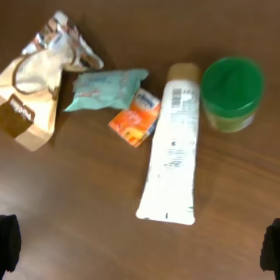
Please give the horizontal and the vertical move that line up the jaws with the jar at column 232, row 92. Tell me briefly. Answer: 10.2 cm to the right and 0.3 cm up.
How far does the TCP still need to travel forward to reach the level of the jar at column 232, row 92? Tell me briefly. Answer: Still 20.2 cm.
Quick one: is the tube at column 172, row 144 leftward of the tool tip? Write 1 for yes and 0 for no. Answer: 0
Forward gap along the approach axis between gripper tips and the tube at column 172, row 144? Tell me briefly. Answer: Roughly 22.4 cm.
